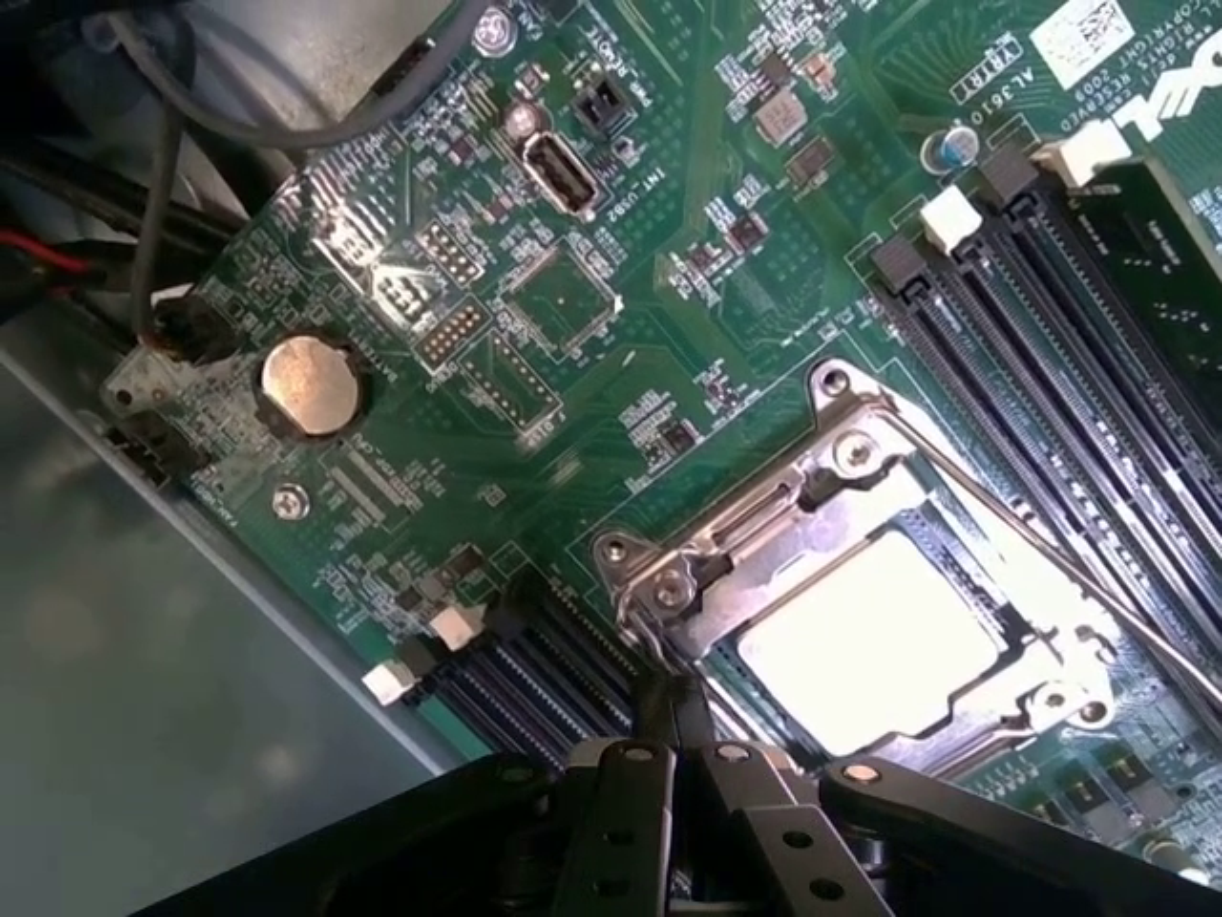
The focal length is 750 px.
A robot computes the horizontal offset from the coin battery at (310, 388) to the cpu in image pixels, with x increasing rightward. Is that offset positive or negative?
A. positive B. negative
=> A
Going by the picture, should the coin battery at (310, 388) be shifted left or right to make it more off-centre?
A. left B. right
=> A
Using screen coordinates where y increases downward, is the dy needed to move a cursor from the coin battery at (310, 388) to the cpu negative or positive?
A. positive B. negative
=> A
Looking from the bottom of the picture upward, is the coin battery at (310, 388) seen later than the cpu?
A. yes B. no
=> A
